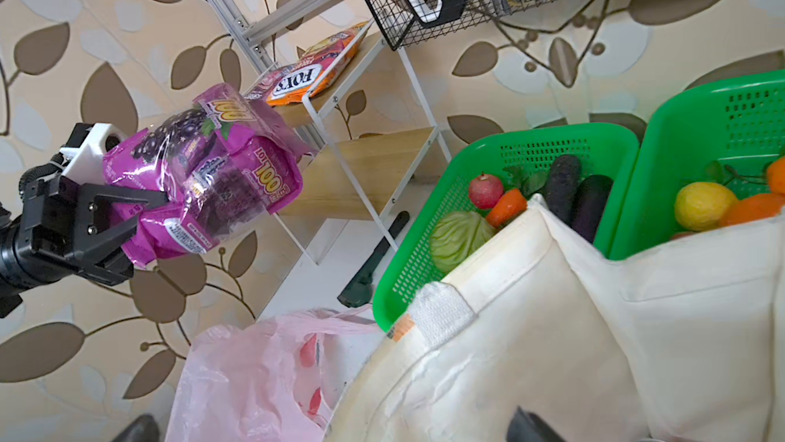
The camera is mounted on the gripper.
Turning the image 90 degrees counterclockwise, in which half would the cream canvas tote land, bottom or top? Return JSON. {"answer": "top"}
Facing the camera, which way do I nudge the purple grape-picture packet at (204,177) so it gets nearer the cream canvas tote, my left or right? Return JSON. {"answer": "left"}
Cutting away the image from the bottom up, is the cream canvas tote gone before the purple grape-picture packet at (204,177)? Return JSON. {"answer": "yes"}
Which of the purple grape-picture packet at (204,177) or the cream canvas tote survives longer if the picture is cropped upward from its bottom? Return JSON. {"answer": "the purple grape-picture packet"}
